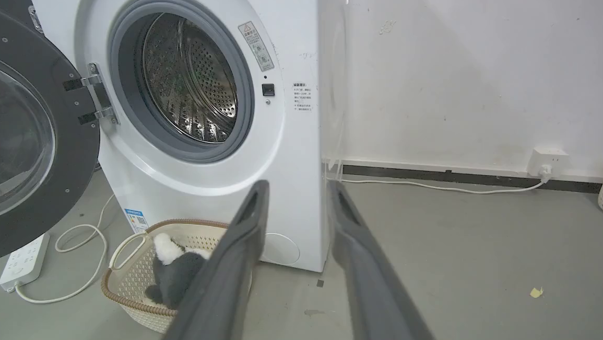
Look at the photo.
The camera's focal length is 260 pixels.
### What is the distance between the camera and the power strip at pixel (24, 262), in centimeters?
71.7

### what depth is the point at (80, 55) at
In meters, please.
0.521

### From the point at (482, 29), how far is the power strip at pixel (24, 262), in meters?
1.545

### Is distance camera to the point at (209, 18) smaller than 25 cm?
No

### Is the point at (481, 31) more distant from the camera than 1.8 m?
No

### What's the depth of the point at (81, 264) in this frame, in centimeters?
73.9

